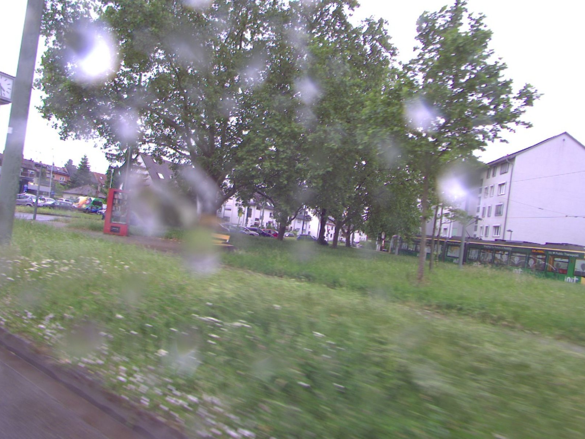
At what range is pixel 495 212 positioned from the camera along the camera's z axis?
48.6m

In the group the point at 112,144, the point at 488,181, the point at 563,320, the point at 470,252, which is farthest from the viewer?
the point at 488,181

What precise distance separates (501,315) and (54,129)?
2243cm

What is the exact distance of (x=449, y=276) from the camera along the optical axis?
1711 centimetres

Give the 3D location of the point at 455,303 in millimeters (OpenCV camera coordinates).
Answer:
(4085, 2036, 9191)

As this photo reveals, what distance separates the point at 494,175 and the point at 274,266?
158 feet

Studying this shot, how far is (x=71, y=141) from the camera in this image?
717 inches

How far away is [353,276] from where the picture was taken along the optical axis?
1178 centimetres

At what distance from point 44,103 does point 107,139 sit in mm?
6502

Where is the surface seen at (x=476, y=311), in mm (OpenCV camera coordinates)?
(4365, 2105, 8675)

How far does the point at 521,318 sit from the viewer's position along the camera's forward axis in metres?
8.54

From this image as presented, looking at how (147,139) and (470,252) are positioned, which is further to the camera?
(470,252)

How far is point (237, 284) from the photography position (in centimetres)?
672

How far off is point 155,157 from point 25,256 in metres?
22.2

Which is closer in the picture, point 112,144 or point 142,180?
point 112,144

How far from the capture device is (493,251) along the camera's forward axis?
113ft

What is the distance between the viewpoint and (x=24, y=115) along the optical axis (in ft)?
22.9

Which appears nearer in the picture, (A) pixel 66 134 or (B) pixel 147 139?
(A) pixel 66 134

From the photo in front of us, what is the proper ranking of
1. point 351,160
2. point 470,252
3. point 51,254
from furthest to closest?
point 470,252, point 351,160, point 51,254

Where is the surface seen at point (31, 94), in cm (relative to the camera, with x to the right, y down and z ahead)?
(-528, -243, 715)

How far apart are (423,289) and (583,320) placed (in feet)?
12.6

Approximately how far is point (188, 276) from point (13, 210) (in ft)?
12.3

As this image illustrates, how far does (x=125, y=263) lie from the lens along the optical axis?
7144mm
